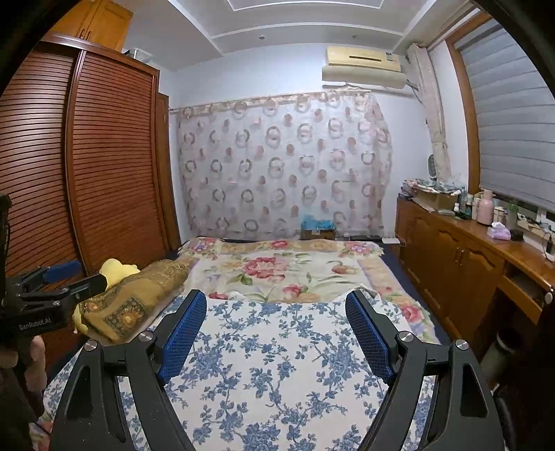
[request] depth of point (139, 240)
[reply] 1.14 m.
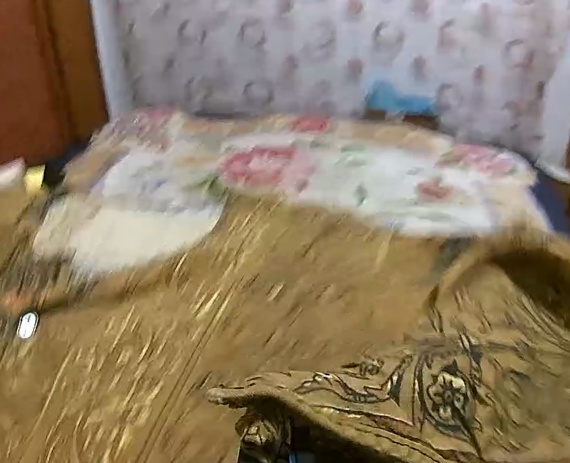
[request] depth of point (361, 106)
[reply] 1.96 m.
